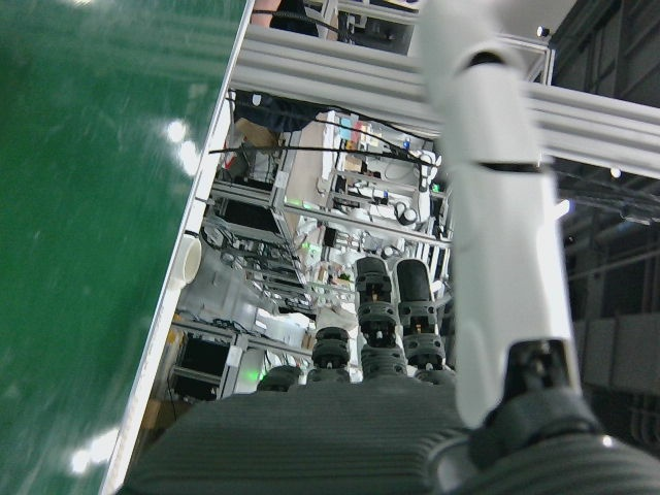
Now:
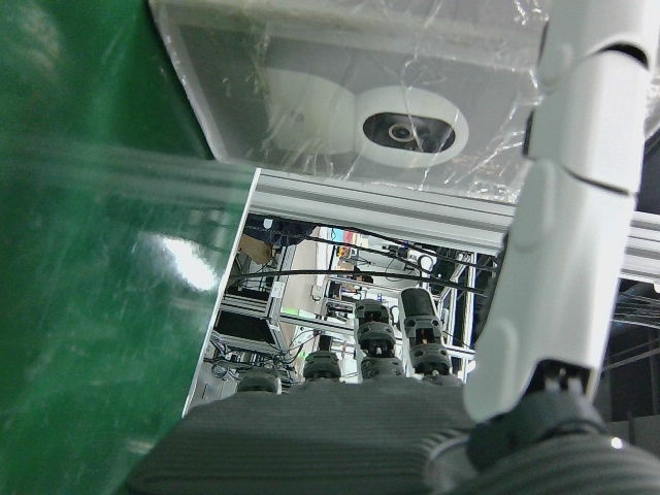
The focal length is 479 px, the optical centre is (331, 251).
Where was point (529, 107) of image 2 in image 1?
out of view
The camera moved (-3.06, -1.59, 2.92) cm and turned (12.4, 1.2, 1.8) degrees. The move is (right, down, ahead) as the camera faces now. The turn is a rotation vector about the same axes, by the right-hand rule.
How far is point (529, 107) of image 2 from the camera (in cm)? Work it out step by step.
Match in image 1: out of view, so can't triangulate
Depth by eye ~ 15.9 cm
